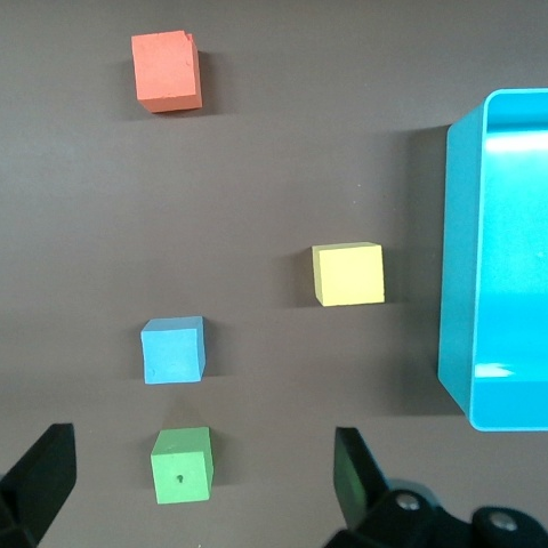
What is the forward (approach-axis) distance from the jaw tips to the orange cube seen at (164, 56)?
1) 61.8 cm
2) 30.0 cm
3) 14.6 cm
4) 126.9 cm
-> 2
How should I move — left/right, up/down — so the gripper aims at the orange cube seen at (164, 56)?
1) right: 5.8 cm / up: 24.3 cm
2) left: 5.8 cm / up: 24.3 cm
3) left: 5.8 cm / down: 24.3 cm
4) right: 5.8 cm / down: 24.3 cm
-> 2
